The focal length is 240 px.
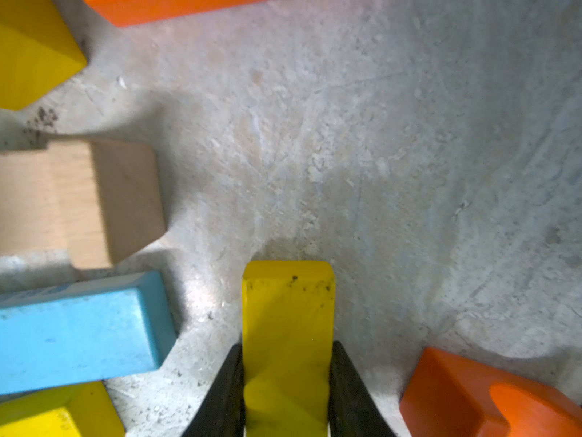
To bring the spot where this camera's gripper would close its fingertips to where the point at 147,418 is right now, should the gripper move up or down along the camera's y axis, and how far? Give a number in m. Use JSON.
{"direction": "down", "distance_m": 0.027}

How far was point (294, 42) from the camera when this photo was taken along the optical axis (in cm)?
7.7

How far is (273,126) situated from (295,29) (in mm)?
28

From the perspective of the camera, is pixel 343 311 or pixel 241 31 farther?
pixel 343 311

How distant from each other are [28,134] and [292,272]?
3.78 inches

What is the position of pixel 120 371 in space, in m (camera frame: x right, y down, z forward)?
(-0.057, 0.047, 0.079)

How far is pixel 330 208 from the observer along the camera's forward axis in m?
0.09

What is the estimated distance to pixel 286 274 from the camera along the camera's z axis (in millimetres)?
77

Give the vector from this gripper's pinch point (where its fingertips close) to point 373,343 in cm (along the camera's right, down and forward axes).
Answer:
(3.6, -0.4, 0.4)

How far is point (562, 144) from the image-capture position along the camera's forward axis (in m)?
0.09

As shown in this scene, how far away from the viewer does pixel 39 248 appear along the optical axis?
7.0 centimetres

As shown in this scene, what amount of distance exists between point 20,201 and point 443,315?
145 millimetres

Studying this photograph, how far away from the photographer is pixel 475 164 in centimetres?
8.9

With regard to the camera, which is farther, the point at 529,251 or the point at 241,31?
the point at 529,251

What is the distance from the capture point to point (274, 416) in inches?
3.20

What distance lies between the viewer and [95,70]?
0.242 ft

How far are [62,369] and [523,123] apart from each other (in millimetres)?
173

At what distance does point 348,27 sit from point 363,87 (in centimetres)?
1.7

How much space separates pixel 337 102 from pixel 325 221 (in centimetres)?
3.7

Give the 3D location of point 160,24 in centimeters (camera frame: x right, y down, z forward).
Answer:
(-4.0, -5.5, 7.3)

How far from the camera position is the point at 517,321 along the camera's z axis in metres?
0.10

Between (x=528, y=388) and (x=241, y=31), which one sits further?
(x=528, y=388)

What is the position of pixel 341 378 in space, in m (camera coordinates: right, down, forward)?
(0.015, 0.045, 0.075)

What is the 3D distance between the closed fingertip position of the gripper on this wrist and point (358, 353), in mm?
31

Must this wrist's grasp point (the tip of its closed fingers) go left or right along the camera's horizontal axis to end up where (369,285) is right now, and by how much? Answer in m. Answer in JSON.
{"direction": "right", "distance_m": 0.033}
